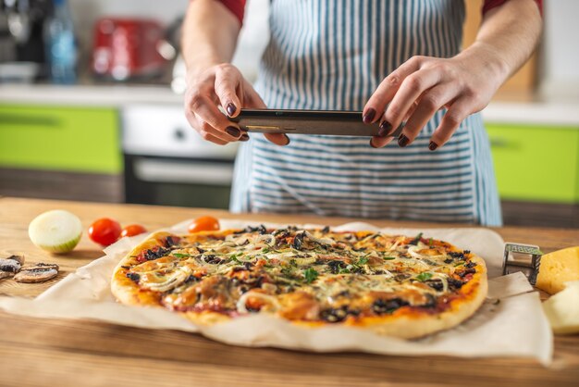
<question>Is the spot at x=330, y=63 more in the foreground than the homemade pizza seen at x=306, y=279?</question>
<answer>no</answer>
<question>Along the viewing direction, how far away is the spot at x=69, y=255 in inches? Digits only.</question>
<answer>40.0</answer>
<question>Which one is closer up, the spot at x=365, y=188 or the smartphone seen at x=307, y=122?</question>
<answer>smartphone seen at x=307, y=122</answer>
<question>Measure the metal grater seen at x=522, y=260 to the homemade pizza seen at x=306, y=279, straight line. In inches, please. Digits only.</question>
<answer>8.0</answer>
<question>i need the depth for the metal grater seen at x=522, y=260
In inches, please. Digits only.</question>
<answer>37.0</answer>
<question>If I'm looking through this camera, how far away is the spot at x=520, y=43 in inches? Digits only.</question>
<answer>41.0</answer>
